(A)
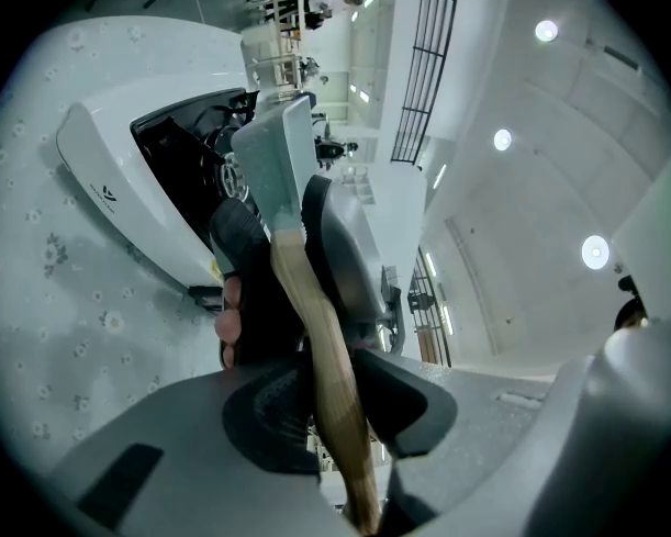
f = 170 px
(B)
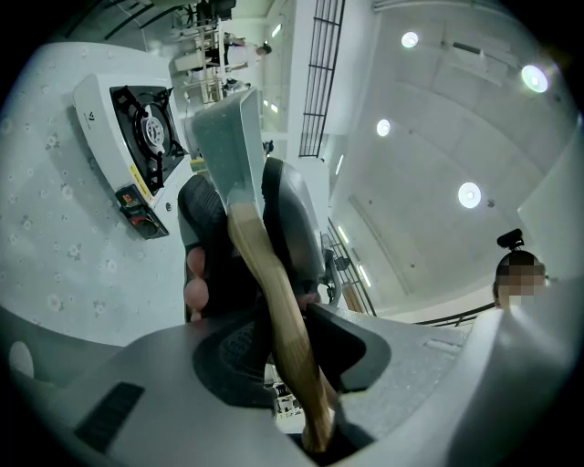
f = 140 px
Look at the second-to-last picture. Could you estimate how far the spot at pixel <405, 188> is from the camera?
3.56 metres

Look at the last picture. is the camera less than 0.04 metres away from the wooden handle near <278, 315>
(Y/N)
N

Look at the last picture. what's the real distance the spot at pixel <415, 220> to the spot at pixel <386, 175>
1.78 metres

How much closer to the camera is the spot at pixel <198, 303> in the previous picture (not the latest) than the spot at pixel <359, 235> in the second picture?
5.43 metres

